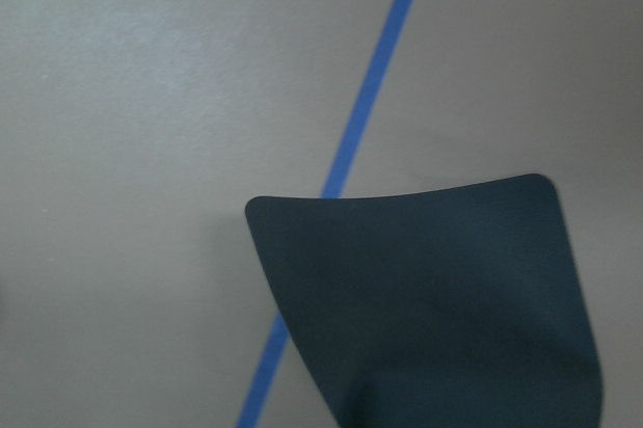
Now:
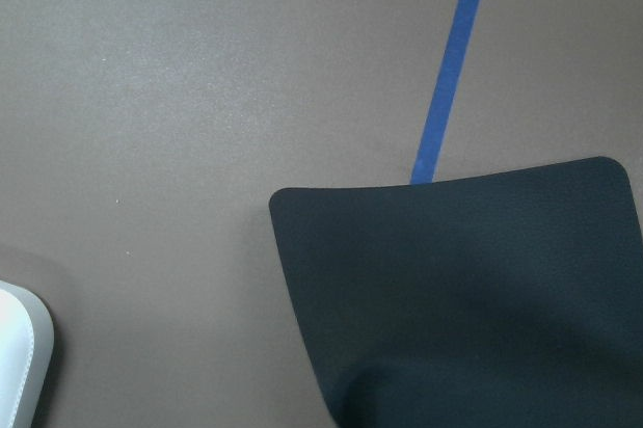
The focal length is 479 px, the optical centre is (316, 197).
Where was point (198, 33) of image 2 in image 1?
[118, 69]
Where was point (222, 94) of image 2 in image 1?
[131, 127]
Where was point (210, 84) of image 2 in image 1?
[121, 117]
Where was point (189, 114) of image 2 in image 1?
[99, 142]
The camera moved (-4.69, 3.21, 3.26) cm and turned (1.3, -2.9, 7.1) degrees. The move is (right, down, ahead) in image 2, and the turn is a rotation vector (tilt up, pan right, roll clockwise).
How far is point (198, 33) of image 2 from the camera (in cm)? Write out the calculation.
In image 1: (118, 69)
Lens distortion: small
Corrected for the turn = (118, 69) rotated by (-1.3, 2.9, -7.1) degrees = (134, 106)
Disparity in y = 106 - 33 = 73 px
Pixels from centre = 106 - 197 = -91 px
Depth = (focal length * move down - pixels from centre * move ahead) / disparity = (479 * 3.21 - (-91) * 3.26) / 73 = (1537.59 - (-296.66)) / 73 = 1834.25 / 73 = 25.1 cm
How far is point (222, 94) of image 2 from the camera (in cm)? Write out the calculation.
In image 1: (131, 127)
Lens distortion: small
Corrected for the turn = (131, 127) rotated by (-1.3, 2.9, -7.1) degrees = (152, 161)
Disparity in x = 152 - 222 = -70 px
Pixels from centre = 152 - 316 = -164 px
Depth = (focal length * move right - pixels from centre * move ahead) / disparity = (479 * (-4.69) - (-164) * 3.26) / (-70) = (-2246.51 - (-534.64)) / (-70) = -1711.87 / (-70) = 24.5 cm
